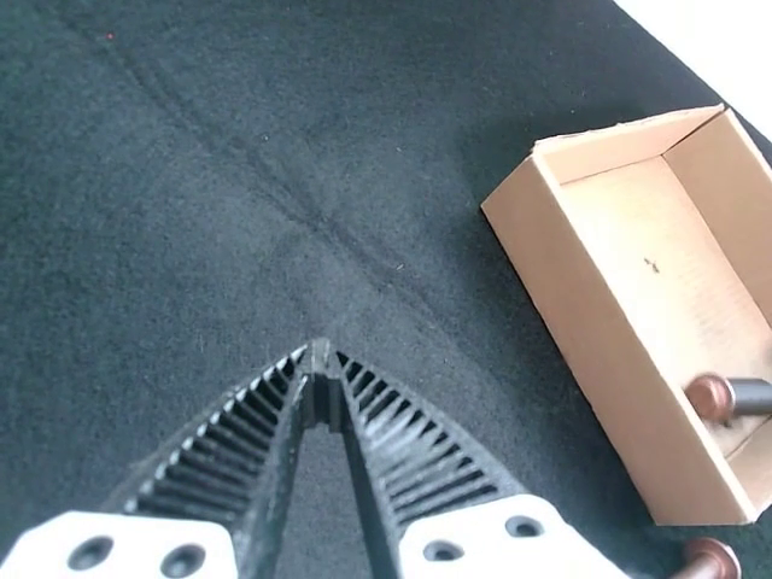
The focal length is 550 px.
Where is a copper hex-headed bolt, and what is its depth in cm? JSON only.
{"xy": [719, 398], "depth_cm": 22.7}
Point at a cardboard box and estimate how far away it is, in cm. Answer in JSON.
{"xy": [633, 226], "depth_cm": 26.9}
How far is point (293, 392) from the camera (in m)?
0.110
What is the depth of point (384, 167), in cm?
22.1
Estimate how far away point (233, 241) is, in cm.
18.4
